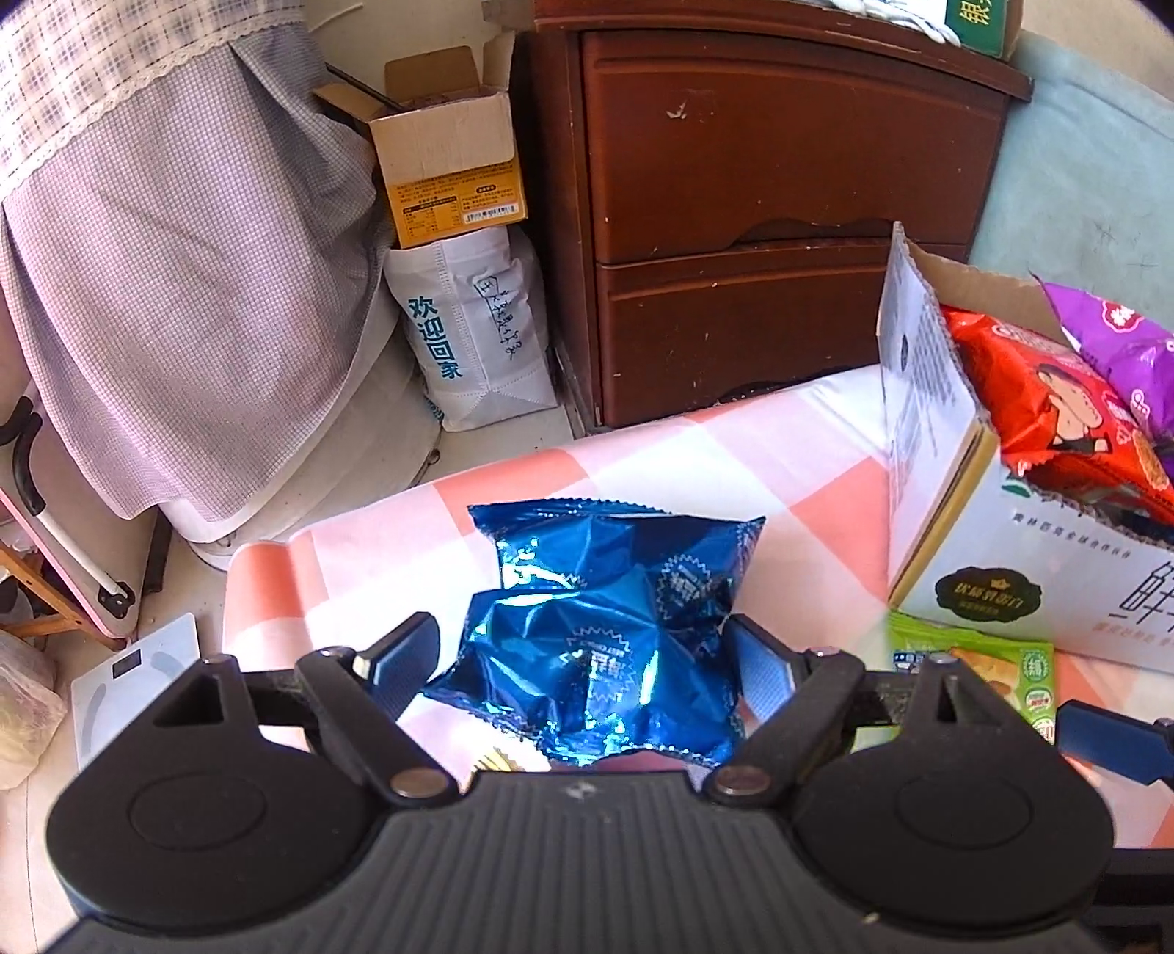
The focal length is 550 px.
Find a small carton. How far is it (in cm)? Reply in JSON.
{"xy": [456, 169], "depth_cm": 40.1}
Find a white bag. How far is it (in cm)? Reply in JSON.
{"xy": [470, 338], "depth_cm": 55.6}
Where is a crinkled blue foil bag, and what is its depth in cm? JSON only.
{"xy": [595, 632], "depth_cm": 12.0}
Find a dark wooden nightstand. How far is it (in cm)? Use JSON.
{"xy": [771, 184], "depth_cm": 36.4}
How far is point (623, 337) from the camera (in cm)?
45.7
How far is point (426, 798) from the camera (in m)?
0.057
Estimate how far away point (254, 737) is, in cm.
6.1
